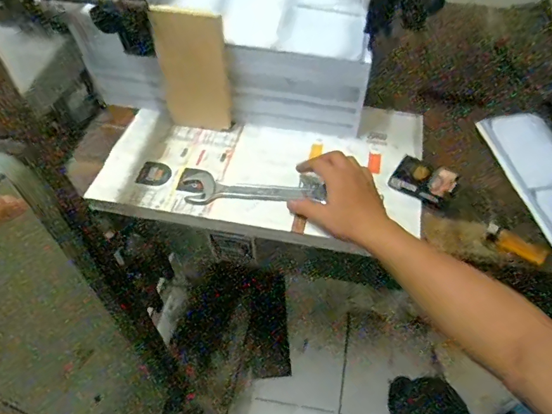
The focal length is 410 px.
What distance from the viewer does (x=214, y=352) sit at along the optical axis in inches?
44.98

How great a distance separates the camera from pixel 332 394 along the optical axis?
1087 millimetres

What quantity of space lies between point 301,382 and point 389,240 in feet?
2.407

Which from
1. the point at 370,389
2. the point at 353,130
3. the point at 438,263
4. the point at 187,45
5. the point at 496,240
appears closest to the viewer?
the point at 438,263

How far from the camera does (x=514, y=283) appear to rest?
56.1 centimetres

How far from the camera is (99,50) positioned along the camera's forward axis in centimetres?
65.8

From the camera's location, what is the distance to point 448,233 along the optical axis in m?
0.585

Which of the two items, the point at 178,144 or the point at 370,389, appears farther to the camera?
the point at 370,389

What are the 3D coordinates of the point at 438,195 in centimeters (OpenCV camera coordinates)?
(23.3, -1.6, 58.6)

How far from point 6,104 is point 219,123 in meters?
0.303

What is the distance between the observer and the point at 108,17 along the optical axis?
22.69 inches

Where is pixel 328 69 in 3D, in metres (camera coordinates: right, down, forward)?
(0.077, -0.198, 0.611)

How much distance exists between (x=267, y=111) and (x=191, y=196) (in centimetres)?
19.1

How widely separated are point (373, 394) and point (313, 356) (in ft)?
0.622

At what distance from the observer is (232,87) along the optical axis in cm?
65.6

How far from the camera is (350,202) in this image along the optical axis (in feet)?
1.829

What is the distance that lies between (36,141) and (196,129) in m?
0.235

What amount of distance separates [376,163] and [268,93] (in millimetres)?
202

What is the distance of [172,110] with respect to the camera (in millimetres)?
688

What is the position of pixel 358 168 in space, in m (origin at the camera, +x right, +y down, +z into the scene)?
(0.116, -0.054, 0.582)

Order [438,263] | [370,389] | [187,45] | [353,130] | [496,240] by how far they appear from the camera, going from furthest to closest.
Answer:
[370,389] → [353,130] → [187,45] → [496,240] → [438,263]

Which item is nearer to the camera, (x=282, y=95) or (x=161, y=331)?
(x=282, y=95)

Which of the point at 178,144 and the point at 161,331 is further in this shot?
the point at 161,331
